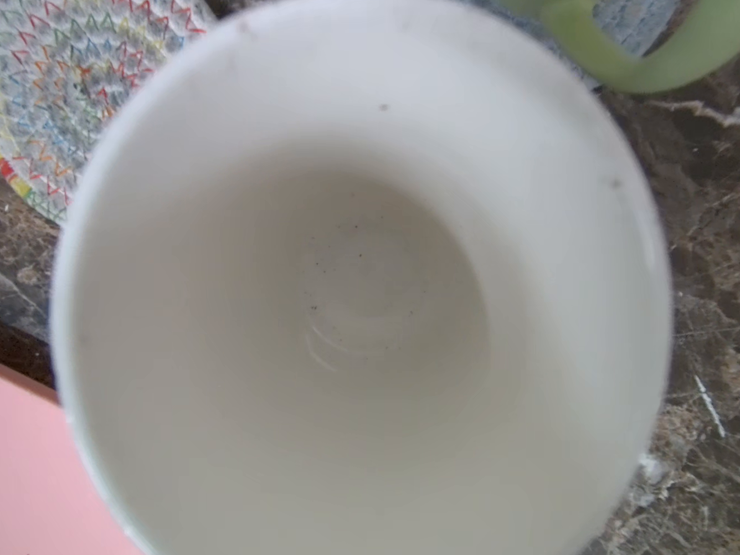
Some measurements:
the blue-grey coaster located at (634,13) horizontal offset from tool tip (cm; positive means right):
10.6
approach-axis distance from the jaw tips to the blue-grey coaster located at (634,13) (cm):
11.1
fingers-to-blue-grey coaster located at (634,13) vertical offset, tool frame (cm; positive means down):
-11.3
